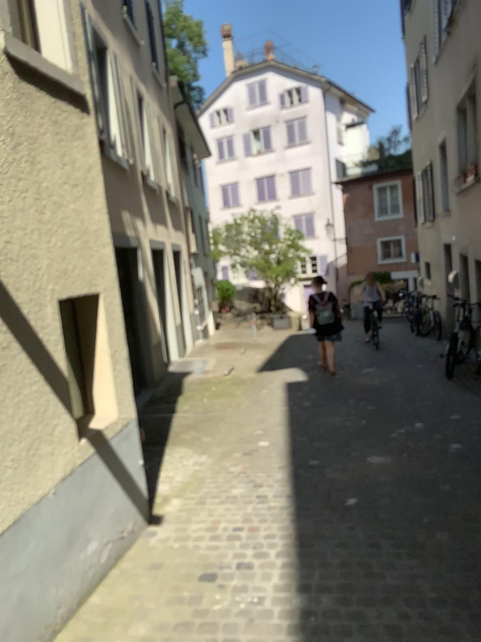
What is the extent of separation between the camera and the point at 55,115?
2699mm

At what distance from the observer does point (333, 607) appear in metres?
2.33

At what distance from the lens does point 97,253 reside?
3051mm

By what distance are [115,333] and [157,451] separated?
97cm

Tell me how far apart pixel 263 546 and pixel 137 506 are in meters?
0.87

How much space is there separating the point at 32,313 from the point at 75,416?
627mm

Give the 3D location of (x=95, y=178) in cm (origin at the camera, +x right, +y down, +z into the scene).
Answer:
(-86, -83, 307)

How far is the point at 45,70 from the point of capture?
2.60m

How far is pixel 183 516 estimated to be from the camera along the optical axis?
3.44 m

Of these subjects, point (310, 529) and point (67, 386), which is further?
point (310, 529)

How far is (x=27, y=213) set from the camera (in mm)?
2371

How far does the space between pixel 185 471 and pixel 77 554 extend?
5.91 ft

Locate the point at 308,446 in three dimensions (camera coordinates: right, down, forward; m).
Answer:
(0.59, 1.13, 4.66)

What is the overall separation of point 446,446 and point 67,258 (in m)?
3.38

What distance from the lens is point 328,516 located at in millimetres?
3227

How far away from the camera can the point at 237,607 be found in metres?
2.39

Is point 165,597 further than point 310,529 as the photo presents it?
No

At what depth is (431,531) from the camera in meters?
2.94

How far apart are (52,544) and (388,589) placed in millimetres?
1552

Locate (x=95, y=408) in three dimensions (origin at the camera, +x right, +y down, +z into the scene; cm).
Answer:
(-85, 52, 304)
